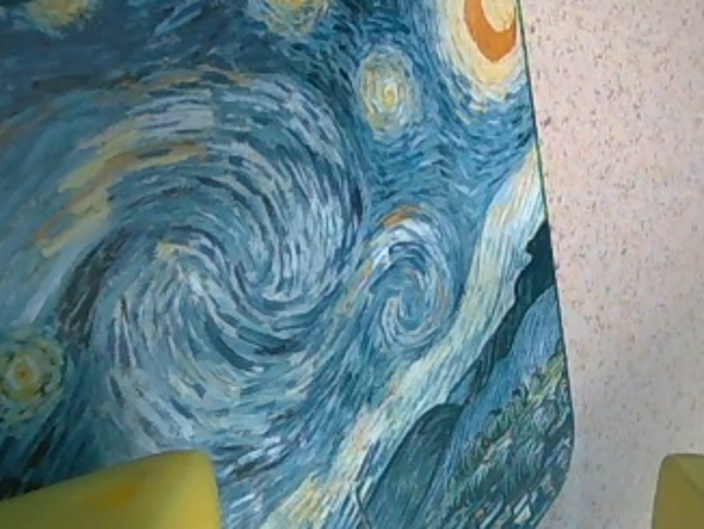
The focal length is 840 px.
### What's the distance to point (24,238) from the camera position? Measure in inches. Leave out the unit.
3.5

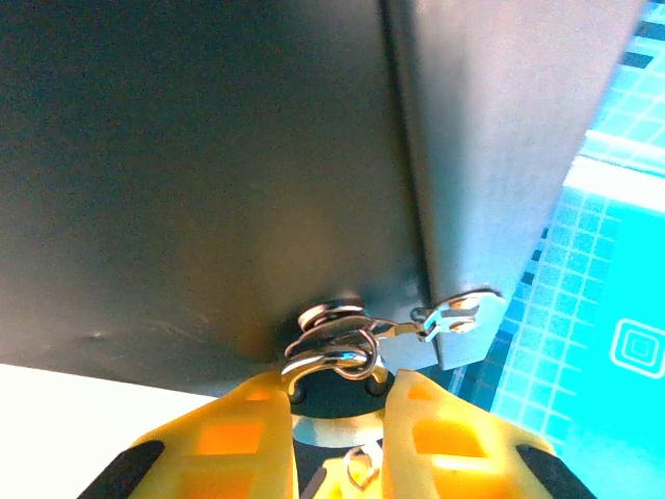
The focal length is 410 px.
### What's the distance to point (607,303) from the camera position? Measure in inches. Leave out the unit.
25.4

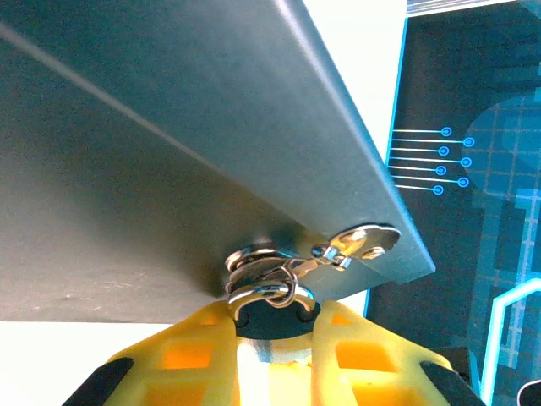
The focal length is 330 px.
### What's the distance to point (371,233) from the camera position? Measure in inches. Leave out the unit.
2.8

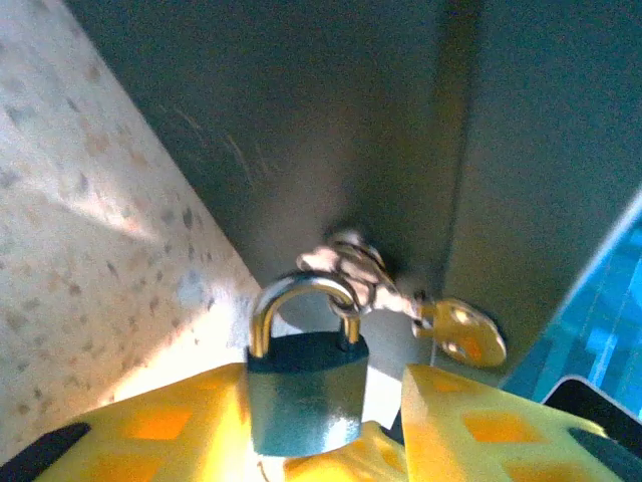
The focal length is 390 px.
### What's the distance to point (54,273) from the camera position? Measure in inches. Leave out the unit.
2.7

